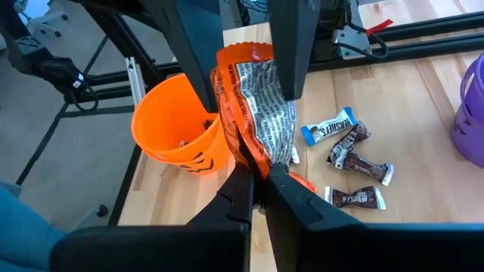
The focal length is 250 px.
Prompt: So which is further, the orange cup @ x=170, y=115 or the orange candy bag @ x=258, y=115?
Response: the orange cup

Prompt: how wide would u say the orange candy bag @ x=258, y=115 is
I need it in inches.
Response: 1.1 in

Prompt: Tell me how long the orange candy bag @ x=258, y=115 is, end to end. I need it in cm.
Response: 5.0 cm

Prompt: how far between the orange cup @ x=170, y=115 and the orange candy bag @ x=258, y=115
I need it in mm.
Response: 365 mm

